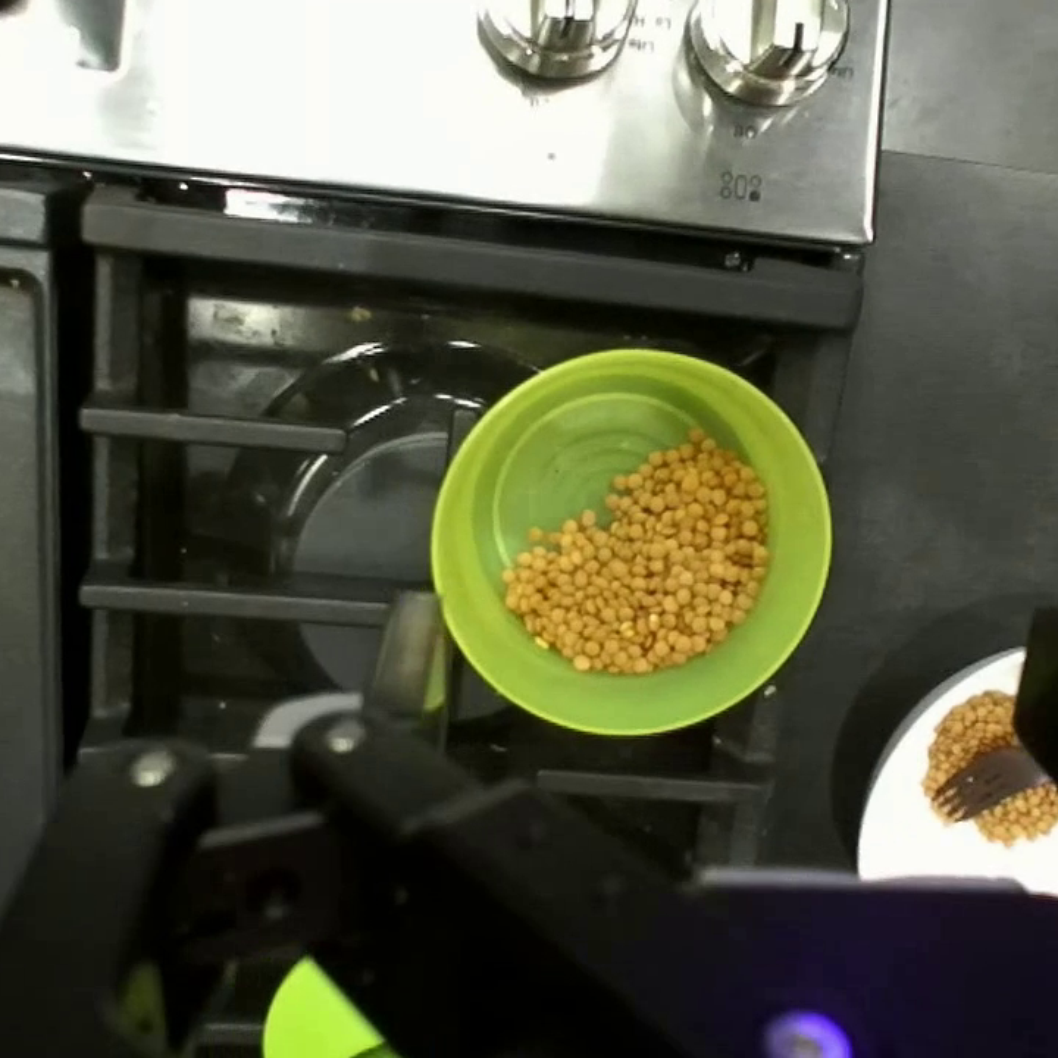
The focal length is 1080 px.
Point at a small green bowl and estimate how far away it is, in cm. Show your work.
Location: (609, 406)
Edge pixels: (432, 542), (830, 542)
Span in pixels = 830 - 432 = 398 px
Physical span: about 11.8 cm
Distance = focal length * physical span / span in pixels = 1080 * 11.8 / 398 = 32.0 cm
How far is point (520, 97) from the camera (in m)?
0.351
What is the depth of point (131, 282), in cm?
35.7
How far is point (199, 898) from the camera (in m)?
0.108
